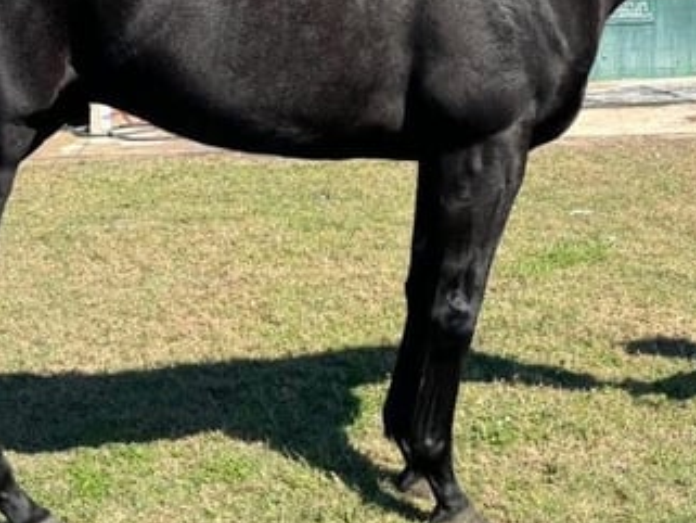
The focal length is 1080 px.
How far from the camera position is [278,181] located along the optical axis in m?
8.41

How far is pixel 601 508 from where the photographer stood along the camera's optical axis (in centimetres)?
329

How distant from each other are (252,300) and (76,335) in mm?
876

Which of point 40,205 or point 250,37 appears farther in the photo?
point 40,205

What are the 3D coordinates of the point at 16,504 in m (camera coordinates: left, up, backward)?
(0.94, -0.68, -3.21)

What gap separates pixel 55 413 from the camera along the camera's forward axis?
13.7ft

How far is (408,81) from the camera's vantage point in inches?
116

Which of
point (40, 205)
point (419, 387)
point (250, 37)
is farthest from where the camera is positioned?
point (40, 205)

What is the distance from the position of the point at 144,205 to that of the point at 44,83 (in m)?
4.90

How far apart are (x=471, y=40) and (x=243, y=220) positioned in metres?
4.33

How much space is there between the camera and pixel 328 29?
2862mm

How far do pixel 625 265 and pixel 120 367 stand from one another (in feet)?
9.09

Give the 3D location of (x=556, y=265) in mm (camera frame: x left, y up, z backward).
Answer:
(-1131, -18, -5874)

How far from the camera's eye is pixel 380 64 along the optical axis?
115 inches

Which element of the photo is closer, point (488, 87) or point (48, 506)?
point (488, 87)

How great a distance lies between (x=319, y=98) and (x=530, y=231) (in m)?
3.92

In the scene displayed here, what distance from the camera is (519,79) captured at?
2932mm

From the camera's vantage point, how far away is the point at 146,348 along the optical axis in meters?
4.84

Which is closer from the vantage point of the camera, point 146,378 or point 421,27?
point 421,27

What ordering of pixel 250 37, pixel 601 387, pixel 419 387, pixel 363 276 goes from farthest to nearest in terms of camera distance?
pixel 363 276
pixel 601 387
pixel 419 387
pixel 250 37

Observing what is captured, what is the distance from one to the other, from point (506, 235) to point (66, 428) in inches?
130

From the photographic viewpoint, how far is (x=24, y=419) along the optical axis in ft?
13.5

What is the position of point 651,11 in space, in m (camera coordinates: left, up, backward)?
(-4.39, 3.60, -15.17)
